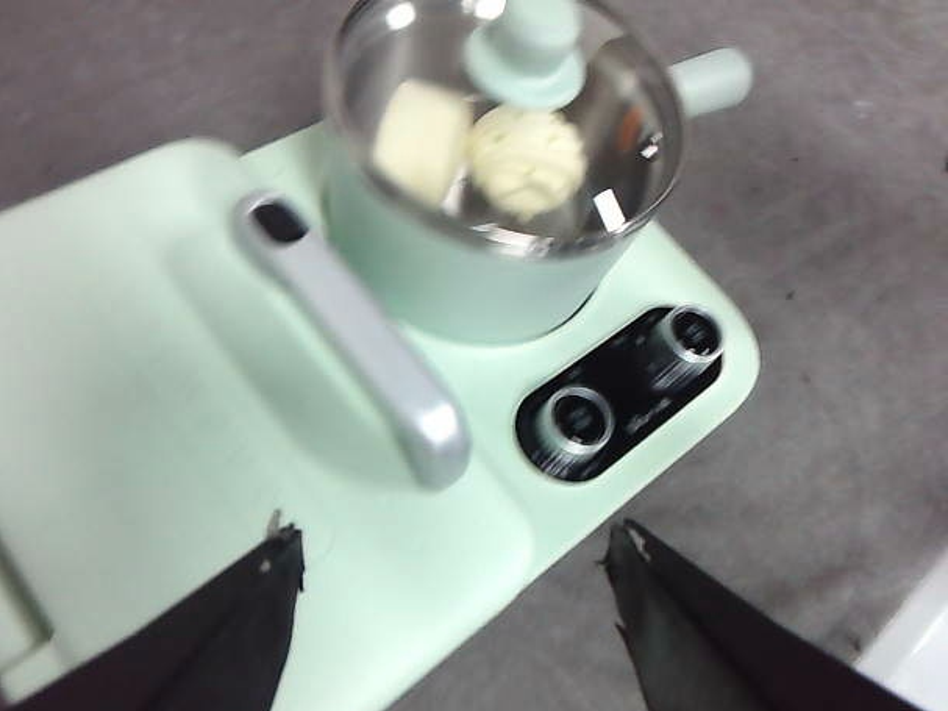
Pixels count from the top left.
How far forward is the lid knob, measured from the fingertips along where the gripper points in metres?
0.184 m.
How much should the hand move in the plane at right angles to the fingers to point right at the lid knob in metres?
0.024 m to the right, then 0.091 m up.
